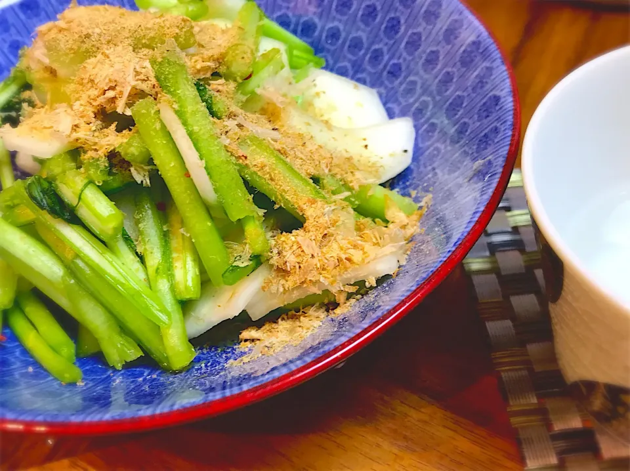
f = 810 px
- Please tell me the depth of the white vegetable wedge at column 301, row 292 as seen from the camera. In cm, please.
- Depth: 17.5 centimetres.
